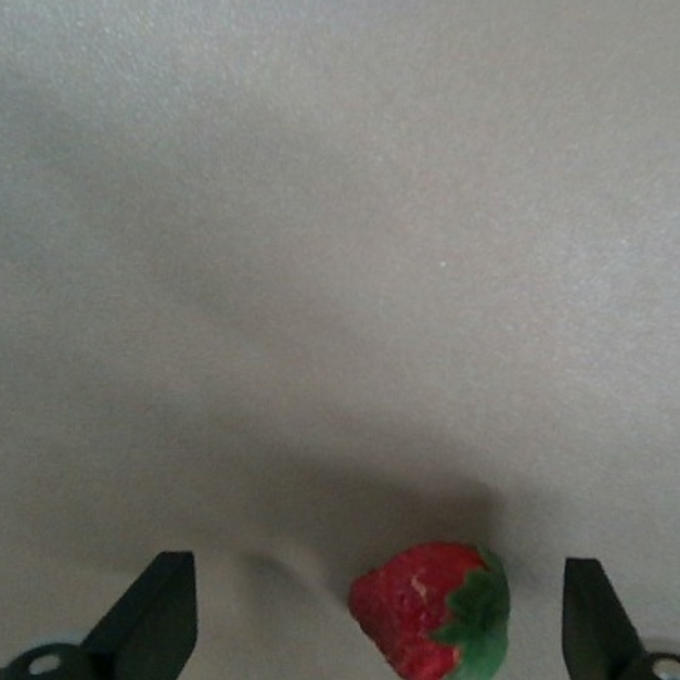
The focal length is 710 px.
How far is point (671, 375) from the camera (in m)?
0.164
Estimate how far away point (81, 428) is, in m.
0.160
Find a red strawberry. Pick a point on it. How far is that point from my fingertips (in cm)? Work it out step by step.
Where the fingertips would meet: at (379, 604), depth ≈ 16.4 cm
Red strawberry: at (432, 607), depth ≈ 14.2 cm
Ahead = object depth − fingertip depth = 14.2 − 16.4 = -2.2 cm
Right of the fingertips ≈ 1.2 cm
Down from the fingertips ≈ -0.8 cm
Total distance = √(ahead² + right² + down²) = √((-2.2)² + 1.2² + (-0.8)²) = 2.6 cm
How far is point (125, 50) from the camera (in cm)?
15.1
